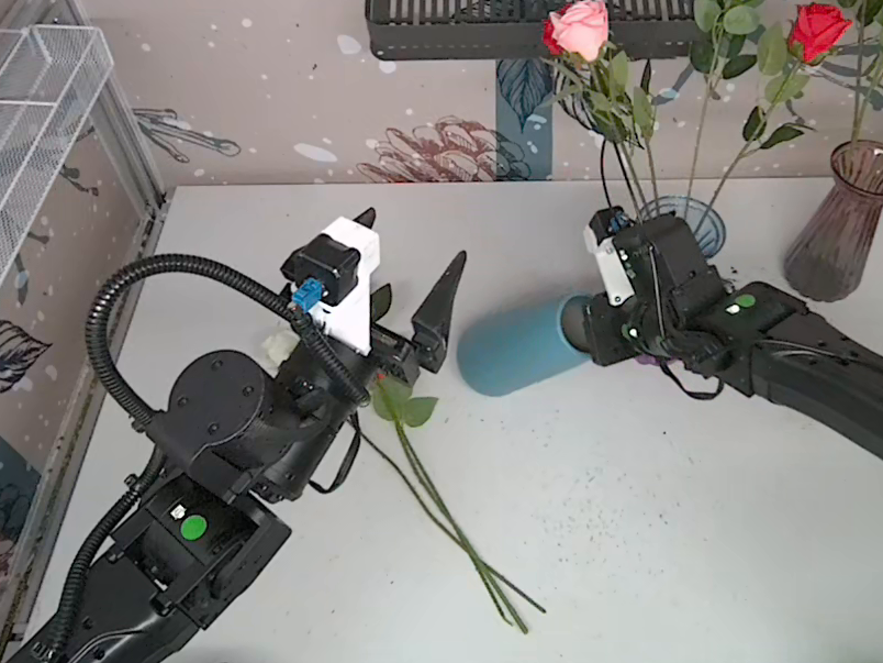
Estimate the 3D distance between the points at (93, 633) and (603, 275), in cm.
51.5
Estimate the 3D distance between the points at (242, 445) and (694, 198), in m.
0.633
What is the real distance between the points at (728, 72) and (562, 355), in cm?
35.8
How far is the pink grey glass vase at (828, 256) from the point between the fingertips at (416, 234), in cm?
69.2
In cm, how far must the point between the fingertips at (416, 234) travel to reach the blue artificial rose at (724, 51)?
46.0
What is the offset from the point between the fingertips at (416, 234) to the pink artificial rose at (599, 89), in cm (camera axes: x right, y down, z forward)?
17.0, -16.1, 24.3
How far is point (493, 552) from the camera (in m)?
0.883
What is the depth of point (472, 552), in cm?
87.9
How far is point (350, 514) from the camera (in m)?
0.906
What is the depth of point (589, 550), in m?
0.882
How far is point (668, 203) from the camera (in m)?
0.932
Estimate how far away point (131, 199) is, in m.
1.267
